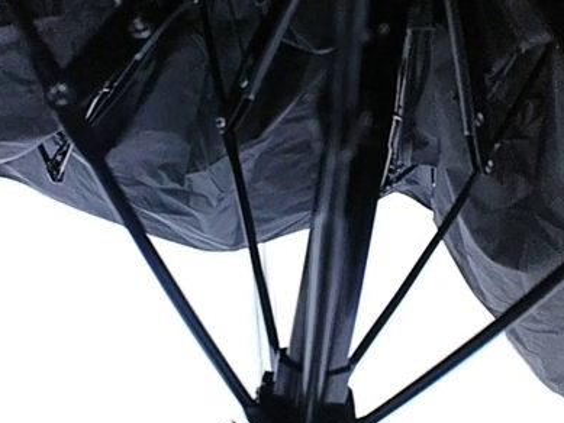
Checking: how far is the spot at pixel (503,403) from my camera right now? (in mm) About 530 mm.
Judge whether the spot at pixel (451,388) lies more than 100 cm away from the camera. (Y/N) N.
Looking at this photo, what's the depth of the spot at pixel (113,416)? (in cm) Its depth is about 66.2 cm.
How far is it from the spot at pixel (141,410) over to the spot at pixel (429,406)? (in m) It's about 0.414 m.
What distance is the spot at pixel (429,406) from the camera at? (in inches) About 24.4 in from the camera.
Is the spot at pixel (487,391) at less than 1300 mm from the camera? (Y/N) Y.
